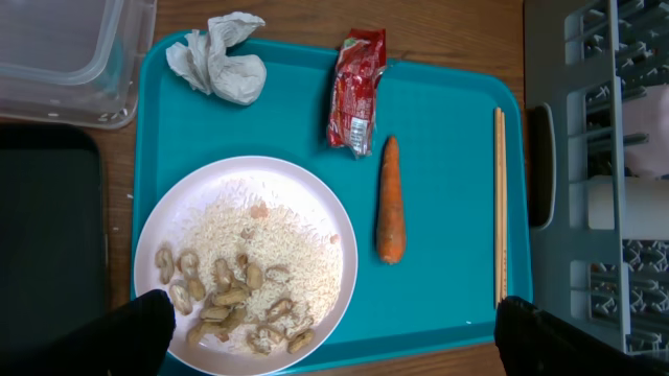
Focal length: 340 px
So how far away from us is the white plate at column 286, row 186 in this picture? 31.4 cm
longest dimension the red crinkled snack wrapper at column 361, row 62 11.7 cm
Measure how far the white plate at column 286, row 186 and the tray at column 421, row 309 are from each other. 19.5 cm
